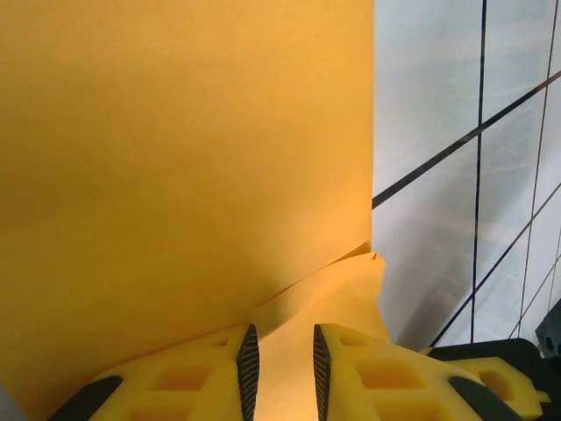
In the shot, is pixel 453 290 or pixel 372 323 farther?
pixel 453 290

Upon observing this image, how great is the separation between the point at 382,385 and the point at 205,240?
0.05 meters

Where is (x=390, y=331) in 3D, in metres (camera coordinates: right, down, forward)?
(0.048, 0.050, 0.147)

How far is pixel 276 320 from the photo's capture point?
0.321 feet

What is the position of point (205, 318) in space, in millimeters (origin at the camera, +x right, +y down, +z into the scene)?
(-17, 25, 82)

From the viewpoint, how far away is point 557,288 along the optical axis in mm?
395

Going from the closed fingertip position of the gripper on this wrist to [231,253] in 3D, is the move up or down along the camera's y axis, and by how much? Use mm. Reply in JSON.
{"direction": "up", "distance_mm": 24}

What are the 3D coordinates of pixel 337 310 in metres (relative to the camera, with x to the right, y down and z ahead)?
(0.020, 0.033, 0.116)

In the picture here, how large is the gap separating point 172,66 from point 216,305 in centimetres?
5.4

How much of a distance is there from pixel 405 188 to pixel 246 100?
78 mm

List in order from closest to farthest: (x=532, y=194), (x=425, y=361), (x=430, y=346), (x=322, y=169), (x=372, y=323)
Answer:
(x=425, y=361) → (x=322, y=169) → (x=372, y=323) → (x=430, y=346) → (x=532, y=194)

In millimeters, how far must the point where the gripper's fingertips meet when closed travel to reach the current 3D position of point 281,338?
7

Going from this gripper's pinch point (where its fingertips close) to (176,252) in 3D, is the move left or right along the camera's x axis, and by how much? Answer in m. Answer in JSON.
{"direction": "left", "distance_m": 0.023}

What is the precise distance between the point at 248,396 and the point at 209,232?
0.04m

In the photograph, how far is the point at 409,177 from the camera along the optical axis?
13.2cm

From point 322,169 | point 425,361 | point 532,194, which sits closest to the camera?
point 425,361

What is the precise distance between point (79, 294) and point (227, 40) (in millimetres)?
58

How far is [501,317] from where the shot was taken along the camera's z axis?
261 millimetres

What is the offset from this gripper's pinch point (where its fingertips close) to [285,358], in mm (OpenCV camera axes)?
(1, 9, 10)

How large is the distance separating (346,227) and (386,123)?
3.7cm

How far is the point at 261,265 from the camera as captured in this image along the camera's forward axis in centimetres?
9.1

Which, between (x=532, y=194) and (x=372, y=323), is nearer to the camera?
(x=372, y=323)

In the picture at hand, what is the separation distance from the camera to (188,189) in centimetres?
7.3

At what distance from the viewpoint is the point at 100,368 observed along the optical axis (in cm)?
6.9

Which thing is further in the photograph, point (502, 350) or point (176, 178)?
point (502, 350)

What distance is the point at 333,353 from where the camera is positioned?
72 mm

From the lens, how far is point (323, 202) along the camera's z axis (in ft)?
0.33
